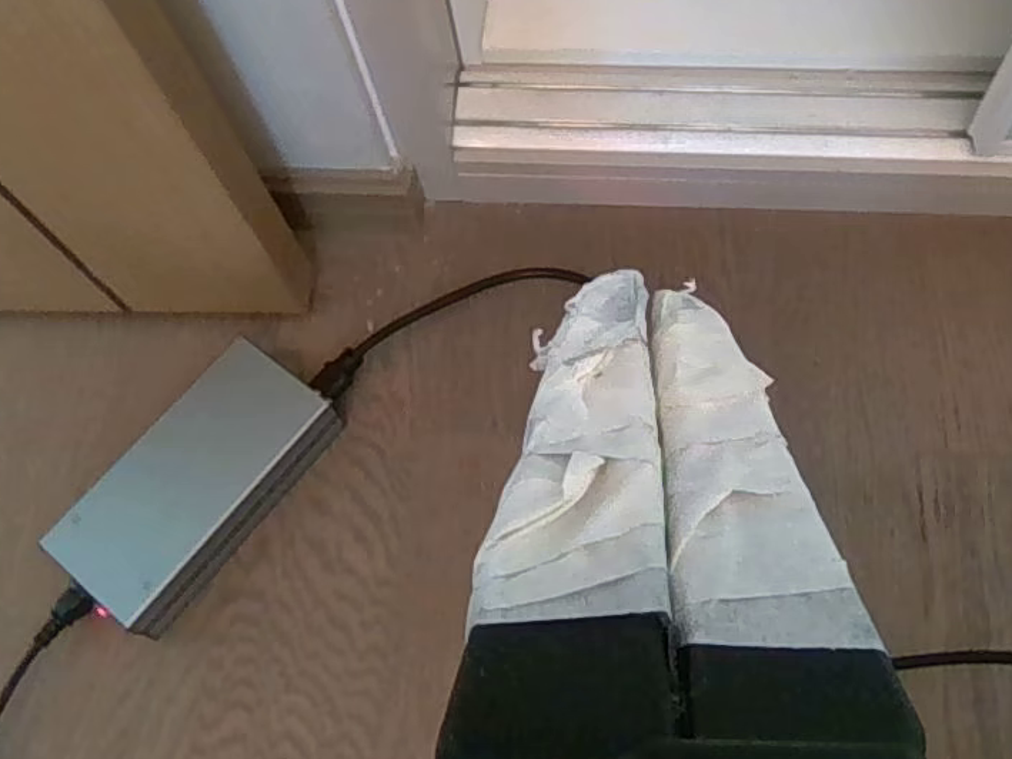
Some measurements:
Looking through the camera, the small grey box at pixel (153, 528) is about 68 centimeters away.
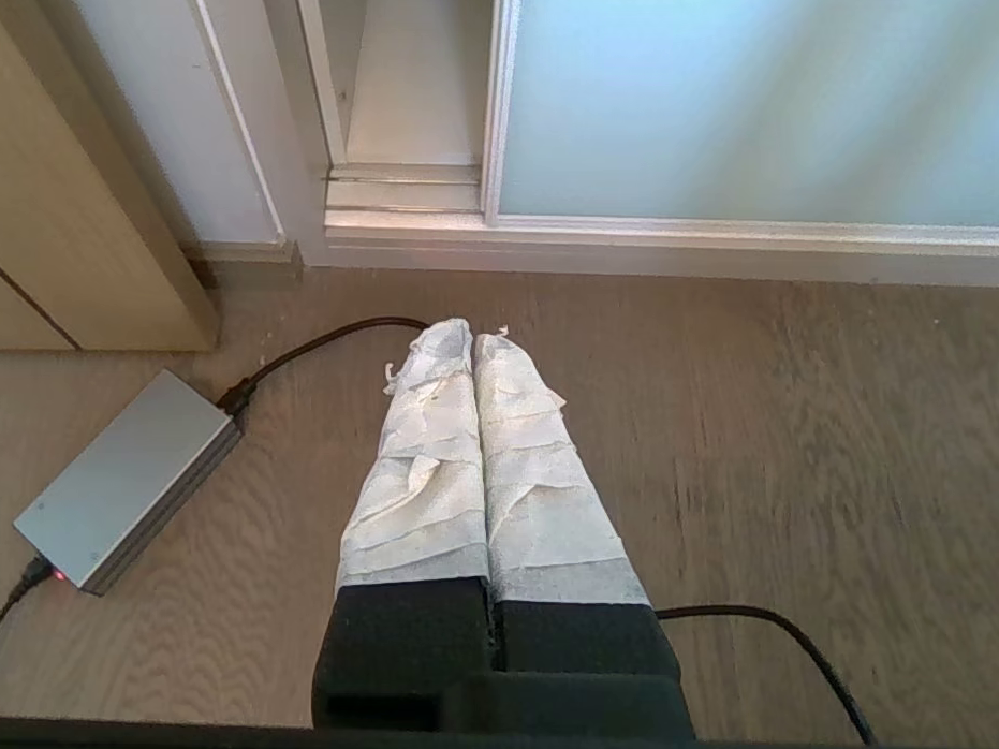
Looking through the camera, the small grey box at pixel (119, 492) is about 68 centimeters away.
